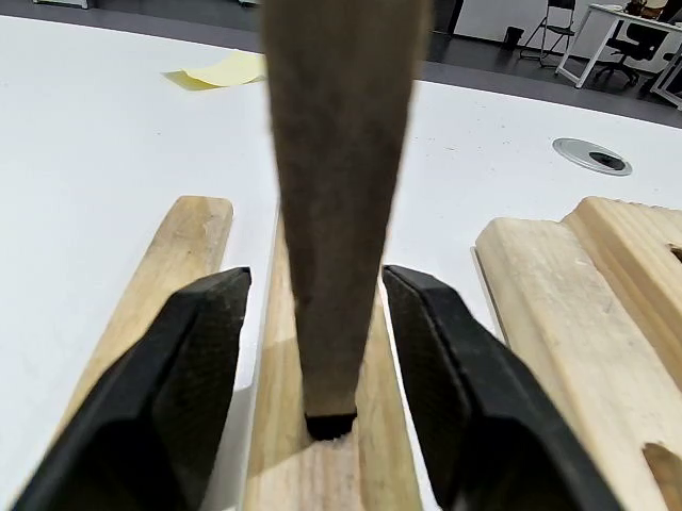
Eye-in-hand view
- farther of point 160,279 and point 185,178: point 185,178
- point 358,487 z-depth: 0.079 m
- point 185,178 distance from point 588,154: 0.316 m
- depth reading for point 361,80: 0.031 m
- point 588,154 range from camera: 0.275 m
